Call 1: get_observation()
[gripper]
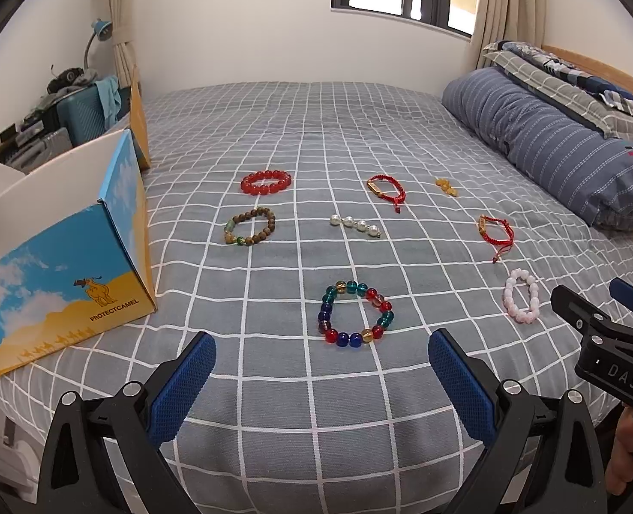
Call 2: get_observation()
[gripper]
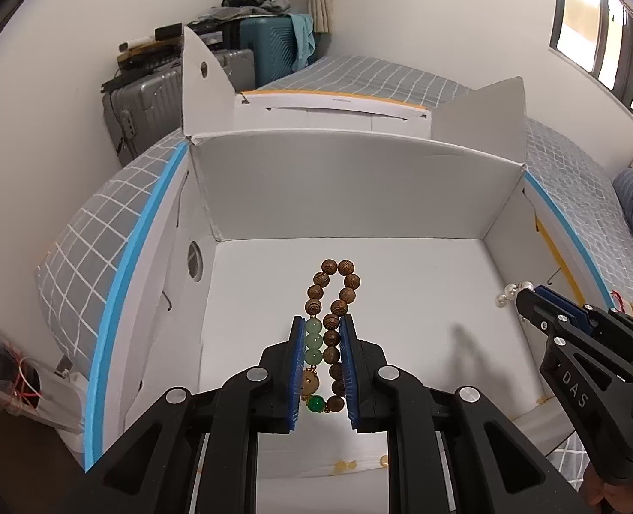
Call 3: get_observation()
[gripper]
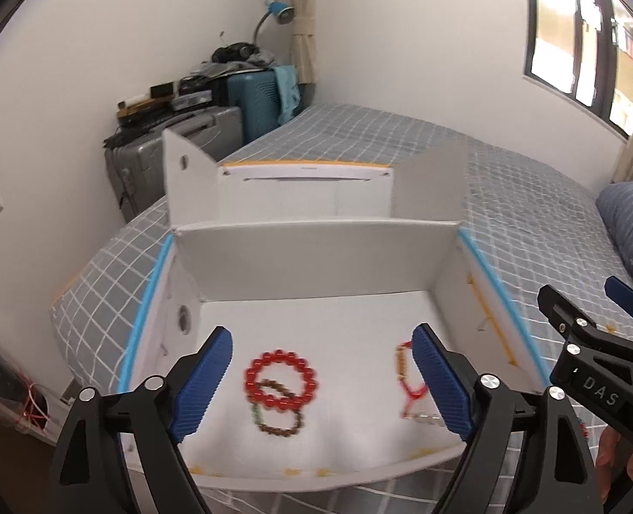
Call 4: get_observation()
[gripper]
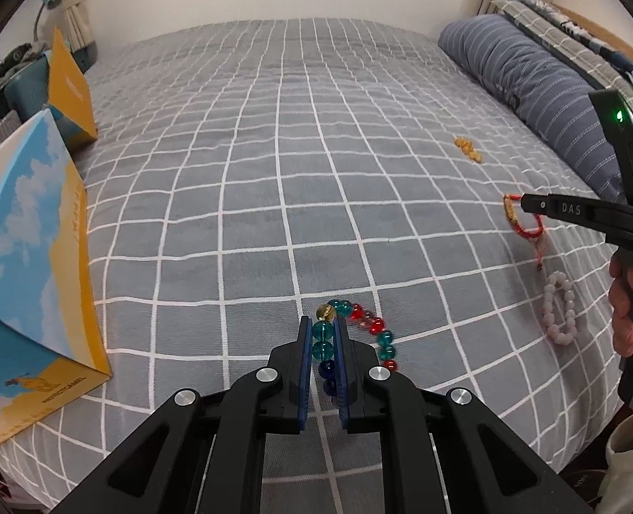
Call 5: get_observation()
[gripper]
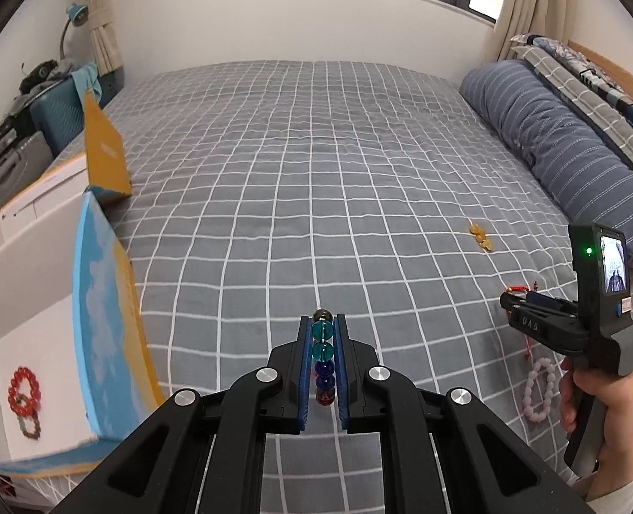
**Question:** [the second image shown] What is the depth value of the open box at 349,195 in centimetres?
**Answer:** 23.3cm.

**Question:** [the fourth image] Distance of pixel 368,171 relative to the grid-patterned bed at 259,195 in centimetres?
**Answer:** 10.2cm.

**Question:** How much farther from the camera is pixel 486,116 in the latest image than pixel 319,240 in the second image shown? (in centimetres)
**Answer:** 41.8cm.

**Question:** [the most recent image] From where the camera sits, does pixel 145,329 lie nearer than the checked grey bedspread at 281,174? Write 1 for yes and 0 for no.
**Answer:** 1

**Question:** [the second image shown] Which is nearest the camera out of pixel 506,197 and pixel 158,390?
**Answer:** Pixel 158,390.

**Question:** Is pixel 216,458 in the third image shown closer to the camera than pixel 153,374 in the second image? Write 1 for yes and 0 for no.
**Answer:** 0

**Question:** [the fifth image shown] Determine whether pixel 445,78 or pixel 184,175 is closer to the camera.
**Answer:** Pixel 184,175.

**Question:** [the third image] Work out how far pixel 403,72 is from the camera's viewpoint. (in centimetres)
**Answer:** 91.1cm.

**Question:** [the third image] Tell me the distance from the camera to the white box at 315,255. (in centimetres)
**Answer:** 29.3cm.

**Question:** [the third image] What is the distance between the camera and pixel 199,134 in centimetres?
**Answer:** 68.0cm.

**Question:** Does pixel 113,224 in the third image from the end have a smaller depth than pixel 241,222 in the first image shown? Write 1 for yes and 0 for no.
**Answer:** 0

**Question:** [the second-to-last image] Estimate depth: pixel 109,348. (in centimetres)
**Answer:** 12.9cm.

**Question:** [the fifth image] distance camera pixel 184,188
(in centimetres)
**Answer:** 37.4cm.

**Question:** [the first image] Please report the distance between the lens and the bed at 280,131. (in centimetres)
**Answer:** 59.9cm.

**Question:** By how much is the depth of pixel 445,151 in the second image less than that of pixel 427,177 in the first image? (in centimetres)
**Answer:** 21.8cm.

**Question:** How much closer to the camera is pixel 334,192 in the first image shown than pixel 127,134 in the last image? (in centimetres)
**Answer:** 19.7cm.

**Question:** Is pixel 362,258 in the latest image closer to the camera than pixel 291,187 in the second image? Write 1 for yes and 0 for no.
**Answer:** 0

